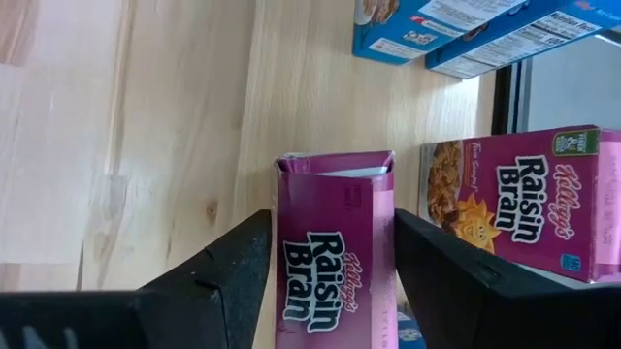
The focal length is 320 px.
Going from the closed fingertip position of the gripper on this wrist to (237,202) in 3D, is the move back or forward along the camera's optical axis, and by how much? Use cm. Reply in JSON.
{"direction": "forward", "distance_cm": 9.9}

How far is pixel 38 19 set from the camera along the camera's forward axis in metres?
0.21

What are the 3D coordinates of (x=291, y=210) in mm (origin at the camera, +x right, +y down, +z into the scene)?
(-5, 12, 95)

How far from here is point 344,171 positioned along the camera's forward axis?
96mm

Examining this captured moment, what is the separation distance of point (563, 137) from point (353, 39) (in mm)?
146

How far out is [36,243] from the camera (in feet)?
0.69

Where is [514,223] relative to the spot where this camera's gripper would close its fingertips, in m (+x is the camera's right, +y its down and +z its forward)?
(0.104, 0.010, 0.065)

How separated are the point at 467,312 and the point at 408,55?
7.65 inches

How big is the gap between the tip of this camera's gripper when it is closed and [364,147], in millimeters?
138

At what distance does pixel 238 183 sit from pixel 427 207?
143 millimetres

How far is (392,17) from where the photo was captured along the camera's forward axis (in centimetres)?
18.4

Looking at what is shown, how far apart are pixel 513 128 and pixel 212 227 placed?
31.4 cm

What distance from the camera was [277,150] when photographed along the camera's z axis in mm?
217

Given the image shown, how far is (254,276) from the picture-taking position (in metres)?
0.08

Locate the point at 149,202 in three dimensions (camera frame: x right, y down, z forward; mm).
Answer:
(-117, 22, 232)

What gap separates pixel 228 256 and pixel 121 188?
194 millimetres

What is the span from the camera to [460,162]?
0.21 metres

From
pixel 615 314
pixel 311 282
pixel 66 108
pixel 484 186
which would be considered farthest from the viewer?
pixel 66 108

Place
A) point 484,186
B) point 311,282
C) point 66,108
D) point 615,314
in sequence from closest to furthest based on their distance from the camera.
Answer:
point 615,314
point 311,282
point 484,186
point 66,108

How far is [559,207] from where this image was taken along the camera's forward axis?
0.501 ft

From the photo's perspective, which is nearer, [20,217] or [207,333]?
[207,333]

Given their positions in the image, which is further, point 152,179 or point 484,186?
point 152,179

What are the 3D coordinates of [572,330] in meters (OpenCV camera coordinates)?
(0.035, 0.021, 0.042)

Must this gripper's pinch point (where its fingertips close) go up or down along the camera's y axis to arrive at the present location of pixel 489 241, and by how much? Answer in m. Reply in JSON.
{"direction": "down", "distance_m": 0.024}

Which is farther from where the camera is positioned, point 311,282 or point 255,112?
point 255,112

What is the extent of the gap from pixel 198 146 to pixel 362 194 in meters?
0.18

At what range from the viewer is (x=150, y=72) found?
0.23m
